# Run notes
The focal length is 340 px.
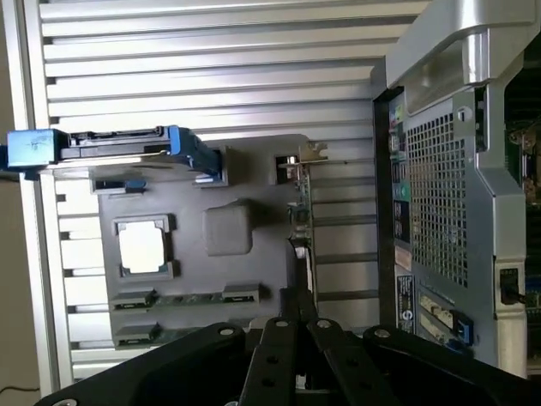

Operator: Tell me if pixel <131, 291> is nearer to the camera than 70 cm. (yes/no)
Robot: Yes.
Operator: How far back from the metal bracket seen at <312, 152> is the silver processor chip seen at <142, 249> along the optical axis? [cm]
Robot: 11.1 cm.
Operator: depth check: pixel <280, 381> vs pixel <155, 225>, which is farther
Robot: Pixel <155, 225>.
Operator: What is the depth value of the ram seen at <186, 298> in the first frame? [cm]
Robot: 34.0 cm.
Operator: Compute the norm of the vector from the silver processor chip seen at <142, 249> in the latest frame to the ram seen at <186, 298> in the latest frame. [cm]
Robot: 6.6 cm.
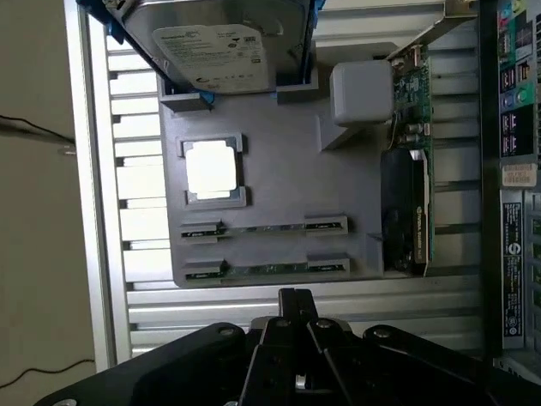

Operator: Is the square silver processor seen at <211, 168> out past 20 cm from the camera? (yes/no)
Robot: Yes.
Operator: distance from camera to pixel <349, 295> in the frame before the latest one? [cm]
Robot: 35.4 cm.
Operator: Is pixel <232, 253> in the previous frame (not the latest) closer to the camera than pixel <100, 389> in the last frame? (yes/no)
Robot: No.
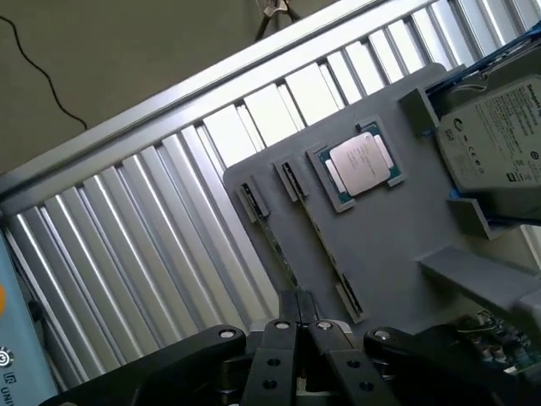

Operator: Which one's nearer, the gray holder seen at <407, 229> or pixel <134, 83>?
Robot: The gray holder seen at <407, 229>.
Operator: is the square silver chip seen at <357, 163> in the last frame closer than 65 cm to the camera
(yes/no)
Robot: Yes.
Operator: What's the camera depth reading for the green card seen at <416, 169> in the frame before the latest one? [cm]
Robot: 22.9 cm.
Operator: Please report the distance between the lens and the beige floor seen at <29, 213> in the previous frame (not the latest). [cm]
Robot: 120.9 cm.
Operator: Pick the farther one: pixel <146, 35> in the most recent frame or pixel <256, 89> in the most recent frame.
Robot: Pixel <146, 35> in the most recent frame.
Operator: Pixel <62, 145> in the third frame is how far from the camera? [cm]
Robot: 29.5 cm.
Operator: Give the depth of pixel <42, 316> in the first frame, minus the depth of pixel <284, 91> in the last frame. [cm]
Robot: 6.1 cm.
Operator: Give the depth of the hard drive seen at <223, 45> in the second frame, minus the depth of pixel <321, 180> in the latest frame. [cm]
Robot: -7.2 cm.
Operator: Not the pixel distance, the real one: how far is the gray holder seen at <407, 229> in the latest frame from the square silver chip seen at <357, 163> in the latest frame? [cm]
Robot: 7.4 cm.
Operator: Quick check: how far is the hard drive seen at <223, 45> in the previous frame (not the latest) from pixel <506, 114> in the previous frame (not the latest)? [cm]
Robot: 23.9 cm.
